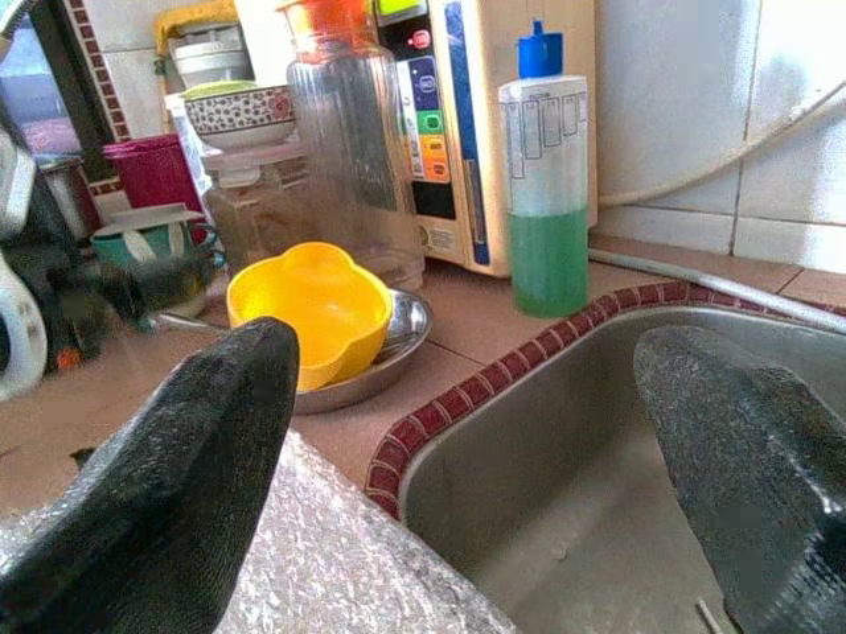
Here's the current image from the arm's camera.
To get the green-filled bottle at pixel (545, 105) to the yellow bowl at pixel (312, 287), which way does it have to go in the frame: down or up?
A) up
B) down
B

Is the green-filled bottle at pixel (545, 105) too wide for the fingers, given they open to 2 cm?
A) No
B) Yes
B

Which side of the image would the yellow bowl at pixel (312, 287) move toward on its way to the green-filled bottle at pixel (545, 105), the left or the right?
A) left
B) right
B

